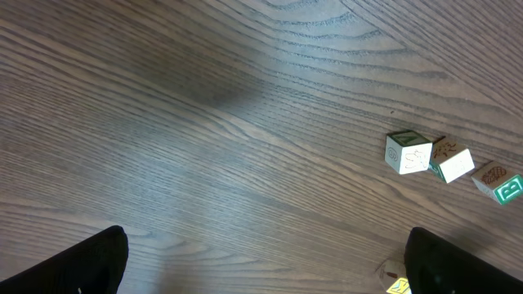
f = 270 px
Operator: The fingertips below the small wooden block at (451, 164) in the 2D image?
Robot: Yes
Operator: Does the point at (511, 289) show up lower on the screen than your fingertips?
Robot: Yes
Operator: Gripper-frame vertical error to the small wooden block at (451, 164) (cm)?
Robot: down 5.7
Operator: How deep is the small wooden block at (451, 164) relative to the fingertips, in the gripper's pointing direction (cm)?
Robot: 15.6
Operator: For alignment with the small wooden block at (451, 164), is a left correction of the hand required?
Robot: No
